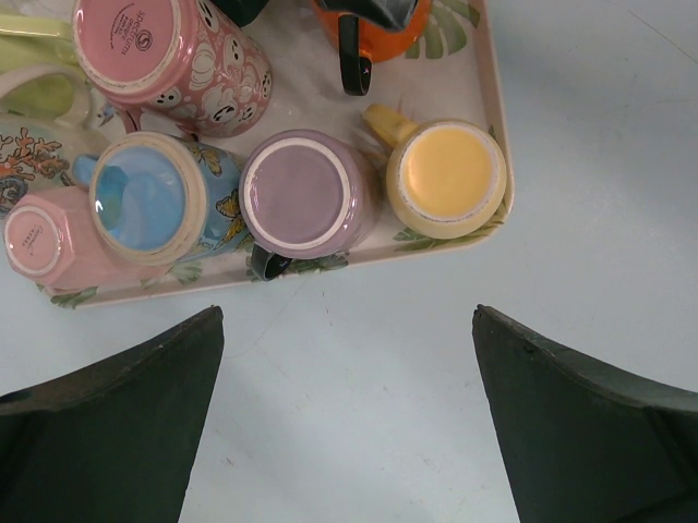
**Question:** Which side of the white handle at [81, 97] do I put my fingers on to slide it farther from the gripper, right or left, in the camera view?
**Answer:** right

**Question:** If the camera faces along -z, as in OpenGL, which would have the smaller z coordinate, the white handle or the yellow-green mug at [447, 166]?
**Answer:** the white handle

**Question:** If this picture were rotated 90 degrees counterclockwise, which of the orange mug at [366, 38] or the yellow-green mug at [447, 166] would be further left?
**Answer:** the orange mug

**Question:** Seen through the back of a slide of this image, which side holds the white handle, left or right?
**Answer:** right

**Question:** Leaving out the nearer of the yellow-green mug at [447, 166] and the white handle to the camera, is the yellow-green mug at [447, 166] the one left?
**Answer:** no

